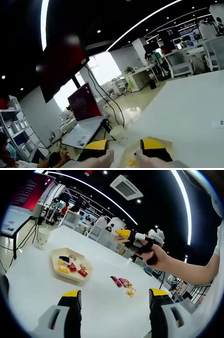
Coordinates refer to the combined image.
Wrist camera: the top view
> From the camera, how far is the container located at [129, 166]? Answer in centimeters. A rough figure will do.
It's about 23 centimeters away.
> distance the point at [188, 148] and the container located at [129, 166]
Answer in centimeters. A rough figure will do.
About 21 centimeters.
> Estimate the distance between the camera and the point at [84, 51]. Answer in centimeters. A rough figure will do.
40 centimeters from the camera.
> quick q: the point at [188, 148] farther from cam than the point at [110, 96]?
No.
